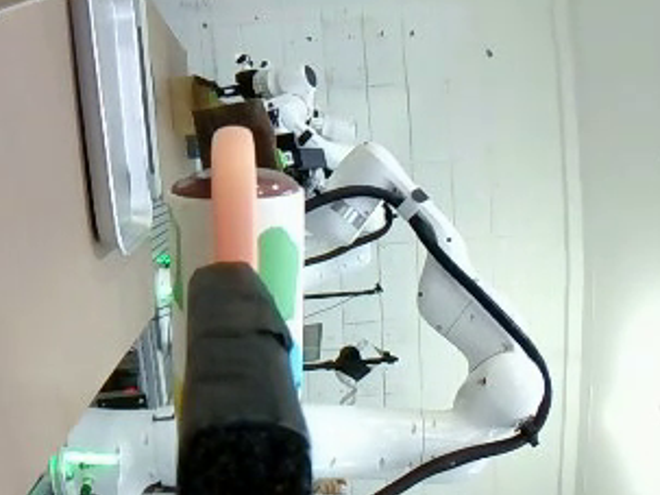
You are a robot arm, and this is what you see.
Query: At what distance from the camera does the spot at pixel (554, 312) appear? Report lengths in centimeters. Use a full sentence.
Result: The spot at pixel (554, 312) is at a depth of 459 centimetres.
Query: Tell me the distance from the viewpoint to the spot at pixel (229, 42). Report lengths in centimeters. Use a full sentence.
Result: By my estimate, the spot at pixel (229, 42) is 450 centimetres from the camera.
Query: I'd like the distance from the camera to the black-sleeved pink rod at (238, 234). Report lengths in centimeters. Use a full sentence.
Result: By my estimate, the black-sleeved pink rod at (238, 234) is 16 centimetres from the camera.
